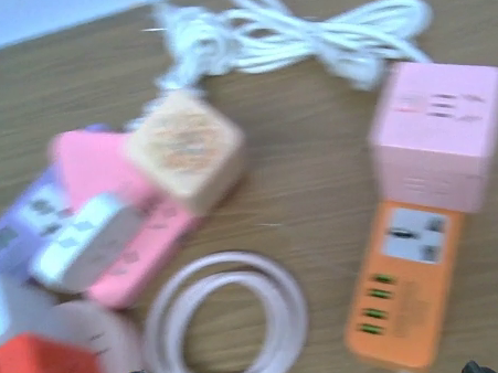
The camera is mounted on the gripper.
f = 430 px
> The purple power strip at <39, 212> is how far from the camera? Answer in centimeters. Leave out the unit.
33.4
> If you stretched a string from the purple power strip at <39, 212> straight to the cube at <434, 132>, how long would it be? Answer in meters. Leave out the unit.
0.298
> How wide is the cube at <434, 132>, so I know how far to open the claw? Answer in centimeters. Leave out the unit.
6.3
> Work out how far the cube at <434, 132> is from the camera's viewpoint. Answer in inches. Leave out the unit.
8.7
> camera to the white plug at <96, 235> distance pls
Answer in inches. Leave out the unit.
10.0
